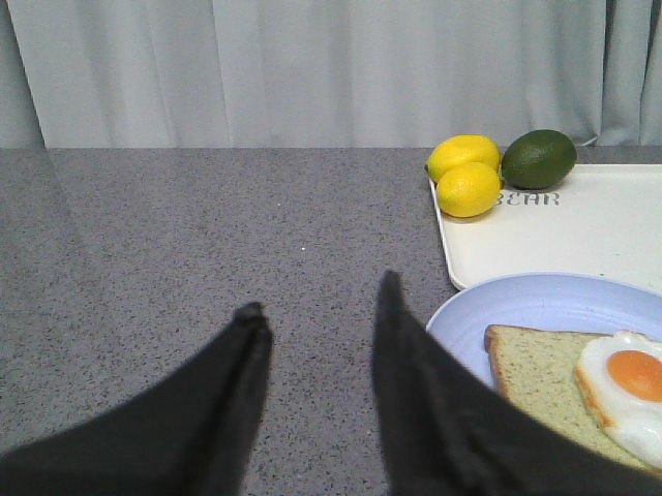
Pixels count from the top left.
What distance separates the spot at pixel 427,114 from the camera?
28.6 inches
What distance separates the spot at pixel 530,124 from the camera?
28.6 inches
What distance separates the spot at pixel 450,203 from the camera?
20.9 inches
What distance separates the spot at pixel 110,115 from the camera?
29.4 inches
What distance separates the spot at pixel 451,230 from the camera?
20.8 inches
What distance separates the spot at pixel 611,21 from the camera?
25.0 inches
